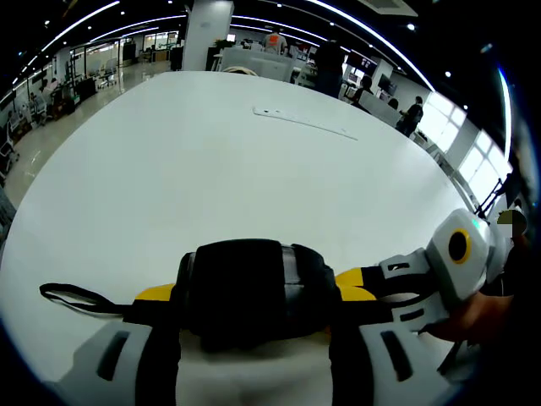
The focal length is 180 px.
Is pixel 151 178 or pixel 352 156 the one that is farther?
pixel 352 156

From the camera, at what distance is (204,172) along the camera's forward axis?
0.207m

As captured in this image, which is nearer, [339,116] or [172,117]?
[172,117]

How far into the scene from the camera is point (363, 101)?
128.7 cm

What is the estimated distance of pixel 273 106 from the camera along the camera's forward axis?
0.422 metres

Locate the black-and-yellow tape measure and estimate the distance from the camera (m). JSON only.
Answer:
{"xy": [247, 287], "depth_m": 0.060}

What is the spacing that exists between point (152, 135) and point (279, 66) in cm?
100.6

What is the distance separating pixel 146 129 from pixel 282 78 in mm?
969

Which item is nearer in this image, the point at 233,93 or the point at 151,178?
the point at 151,178

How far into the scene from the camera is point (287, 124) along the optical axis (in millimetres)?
361

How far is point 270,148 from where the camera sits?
27.4 centimetres

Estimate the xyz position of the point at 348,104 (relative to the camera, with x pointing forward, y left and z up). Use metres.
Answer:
(0.866, -0.514, 0.618)

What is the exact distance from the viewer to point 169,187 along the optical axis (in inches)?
7.07

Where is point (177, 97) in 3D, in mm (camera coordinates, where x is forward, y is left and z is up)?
(364, 227, 284)

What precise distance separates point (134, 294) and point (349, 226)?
24.0cm

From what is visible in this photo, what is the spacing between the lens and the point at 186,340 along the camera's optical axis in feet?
0.310

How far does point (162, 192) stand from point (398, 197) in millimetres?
410

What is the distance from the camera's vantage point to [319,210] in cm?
21.0
